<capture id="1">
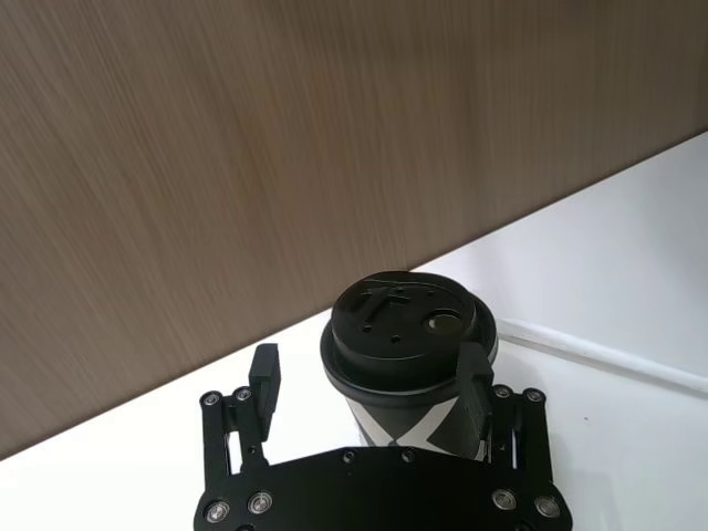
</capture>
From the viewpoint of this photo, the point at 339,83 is thirty-two centimetres away.
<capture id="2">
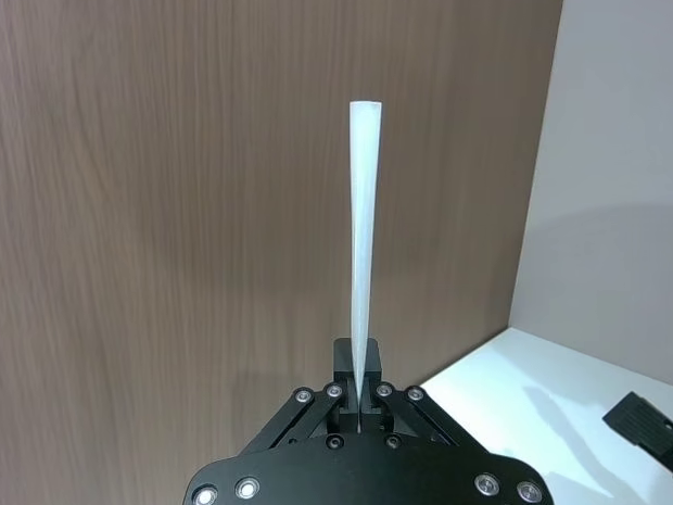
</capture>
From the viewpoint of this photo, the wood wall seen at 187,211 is twenty-seven centimetres away.
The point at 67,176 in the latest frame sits twenty-two centimetres from the camera.
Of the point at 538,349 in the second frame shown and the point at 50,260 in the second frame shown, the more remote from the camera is the point at 538,349 in the second frame shown.
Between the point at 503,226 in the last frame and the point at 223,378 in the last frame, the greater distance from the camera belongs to the point at 503,226 in the last frame.
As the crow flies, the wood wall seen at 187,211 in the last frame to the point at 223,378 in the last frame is fourteen centimetres.
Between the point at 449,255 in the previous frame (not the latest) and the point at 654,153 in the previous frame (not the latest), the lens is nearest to the point at 449,255 in the previous frame (not the latest).
